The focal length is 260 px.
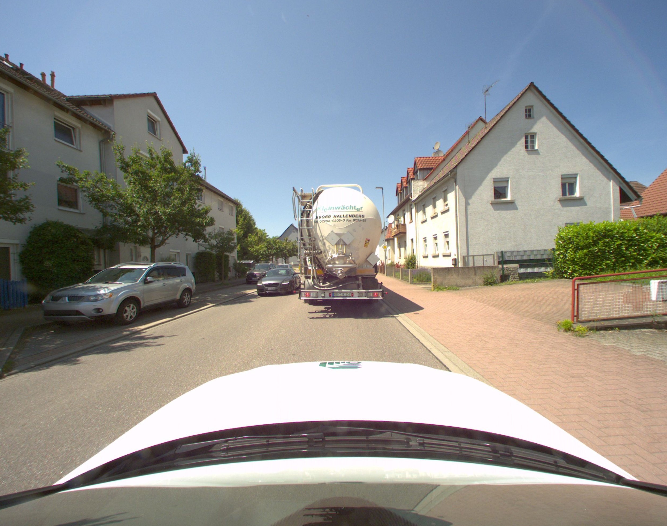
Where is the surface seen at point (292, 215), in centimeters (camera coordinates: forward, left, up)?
(699, 109, 125)

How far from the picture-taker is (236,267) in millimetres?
27711

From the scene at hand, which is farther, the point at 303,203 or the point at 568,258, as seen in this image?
the point at 568,258

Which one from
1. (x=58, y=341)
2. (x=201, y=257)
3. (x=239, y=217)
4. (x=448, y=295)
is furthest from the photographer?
(x=239, y=217)

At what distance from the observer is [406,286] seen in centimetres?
1483

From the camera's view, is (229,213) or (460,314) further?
(229,213)

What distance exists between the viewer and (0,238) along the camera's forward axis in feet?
30.1

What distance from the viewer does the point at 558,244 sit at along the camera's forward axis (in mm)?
11584

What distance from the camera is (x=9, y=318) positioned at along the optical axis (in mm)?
7527

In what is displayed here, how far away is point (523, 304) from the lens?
7.22 m

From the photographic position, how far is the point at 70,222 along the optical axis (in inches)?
454

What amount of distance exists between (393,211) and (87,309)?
96.3ft

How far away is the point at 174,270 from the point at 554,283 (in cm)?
1465

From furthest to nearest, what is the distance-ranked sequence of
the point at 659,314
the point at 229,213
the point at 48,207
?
the point at 229,213 > the point at 48,207 > the point at 659,314

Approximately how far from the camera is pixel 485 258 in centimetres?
1536

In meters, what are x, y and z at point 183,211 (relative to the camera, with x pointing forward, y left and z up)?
(10.46, 6.03, 2.02)

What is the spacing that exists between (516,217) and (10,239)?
75.9ft

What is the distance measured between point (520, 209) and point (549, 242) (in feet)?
8.38

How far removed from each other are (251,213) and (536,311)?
53.8 meters

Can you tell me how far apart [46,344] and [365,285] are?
7176 mm

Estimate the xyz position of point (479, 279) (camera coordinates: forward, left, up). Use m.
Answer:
(11.81, -6.71, -0.75)

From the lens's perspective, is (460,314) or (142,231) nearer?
(460,314)

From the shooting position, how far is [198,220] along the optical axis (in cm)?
1143
